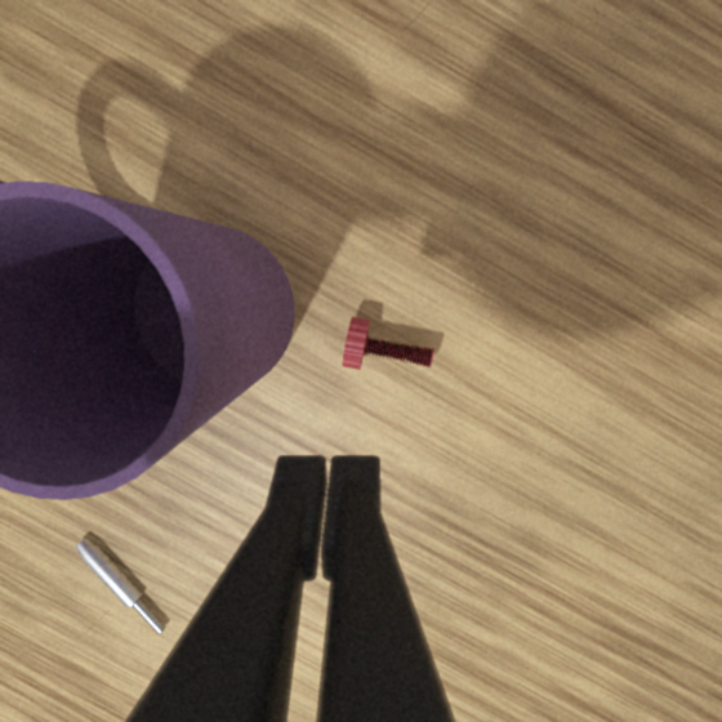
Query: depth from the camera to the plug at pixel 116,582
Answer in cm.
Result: 23.0 centimeters.
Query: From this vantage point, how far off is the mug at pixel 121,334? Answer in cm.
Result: 20.2 centimeters.
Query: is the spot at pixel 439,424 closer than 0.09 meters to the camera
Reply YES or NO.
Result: NO.
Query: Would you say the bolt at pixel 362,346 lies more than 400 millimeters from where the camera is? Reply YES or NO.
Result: NO.
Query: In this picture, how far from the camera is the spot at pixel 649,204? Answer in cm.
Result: 19.9 centimeters.
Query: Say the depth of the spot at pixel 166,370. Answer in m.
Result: 0.217 meters.
